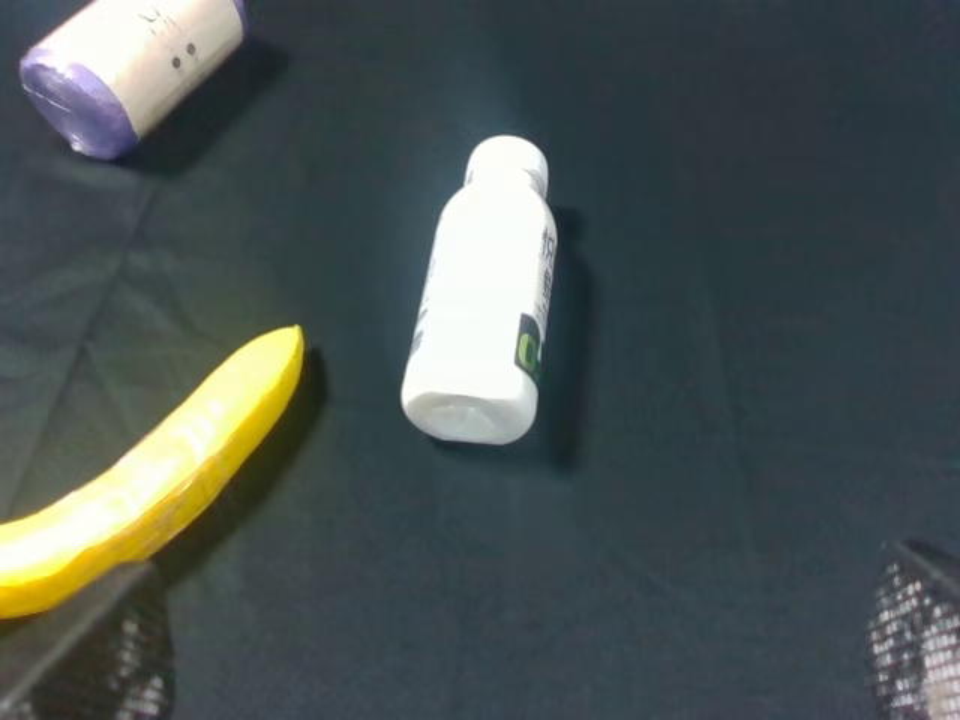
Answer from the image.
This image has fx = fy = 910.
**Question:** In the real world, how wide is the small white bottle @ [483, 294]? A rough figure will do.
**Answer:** about 58 millimetres

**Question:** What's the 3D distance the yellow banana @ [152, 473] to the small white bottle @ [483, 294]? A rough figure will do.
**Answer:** about 153 millimetres

